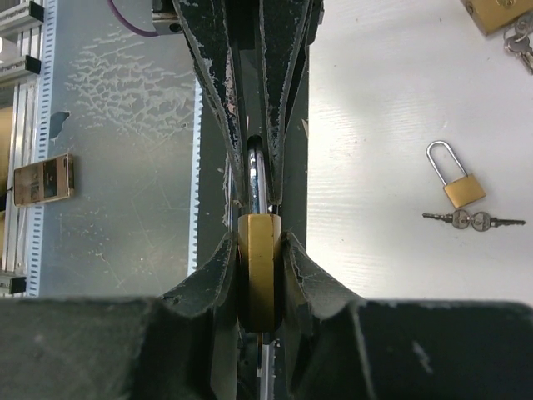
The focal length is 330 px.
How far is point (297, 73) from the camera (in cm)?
11.7
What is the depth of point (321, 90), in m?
0.402
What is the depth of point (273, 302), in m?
0.108
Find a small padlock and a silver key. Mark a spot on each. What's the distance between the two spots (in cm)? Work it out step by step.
Small padlock: pixel (463, 191), depth ≈ 32.2 cm
Silver key: pixel (481, 221), depth ≈ 32.4 cm
Offset in the image plane ≈ 3.6 cm
Depth offset = 32.4 - 32.2 = 0.2 cm
Total distance = sqrt(offset in the image plane^2 + depth offset^2) = sqrt(3.6^2 + 0.2^2) = 3.6 cm
